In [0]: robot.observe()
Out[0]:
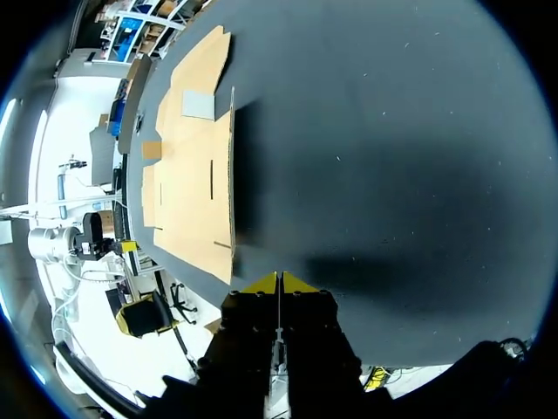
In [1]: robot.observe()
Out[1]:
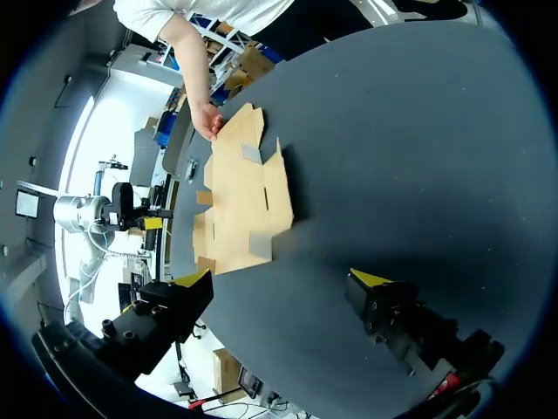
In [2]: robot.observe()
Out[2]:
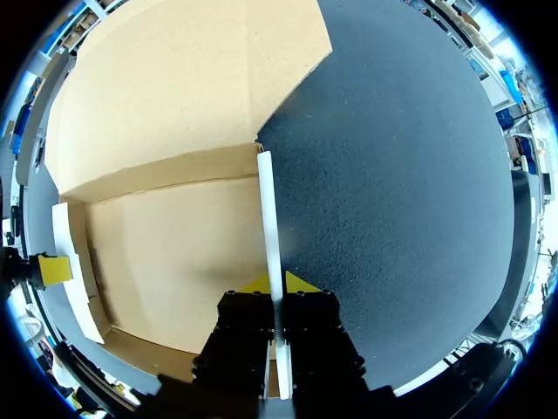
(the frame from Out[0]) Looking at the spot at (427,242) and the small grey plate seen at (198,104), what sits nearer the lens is the spot at (427,242).
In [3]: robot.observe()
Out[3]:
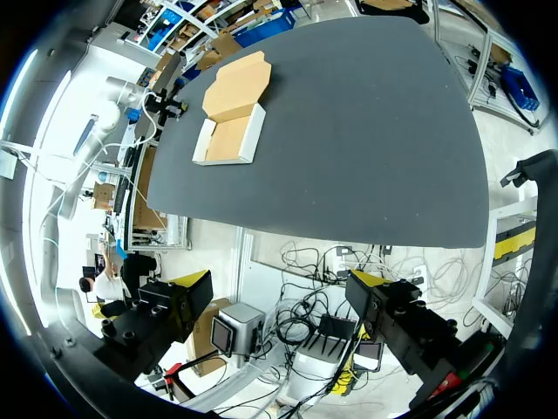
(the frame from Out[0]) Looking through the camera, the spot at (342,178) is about 0.112 m away.
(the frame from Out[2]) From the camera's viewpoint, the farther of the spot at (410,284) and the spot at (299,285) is the spot at (410,284).
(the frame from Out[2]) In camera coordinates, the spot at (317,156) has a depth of 0.109 m.
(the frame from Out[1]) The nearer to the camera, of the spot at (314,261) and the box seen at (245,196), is the spot at (314,261).
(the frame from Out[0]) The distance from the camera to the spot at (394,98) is 0.084 m.
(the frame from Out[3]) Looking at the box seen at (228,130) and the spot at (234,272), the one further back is the spot at (234,272).
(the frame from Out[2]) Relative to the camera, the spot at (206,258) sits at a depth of 0.106 m.
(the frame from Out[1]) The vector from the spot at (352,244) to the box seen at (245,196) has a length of 0.219 m.
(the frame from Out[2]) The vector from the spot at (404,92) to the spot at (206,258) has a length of 0.207 m.
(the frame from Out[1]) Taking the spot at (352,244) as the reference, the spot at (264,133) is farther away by 0.154 m.
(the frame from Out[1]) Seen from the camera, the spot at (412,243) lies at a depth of 0.143 m.
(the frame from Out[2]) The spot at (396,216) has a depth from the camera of 0.110 m.
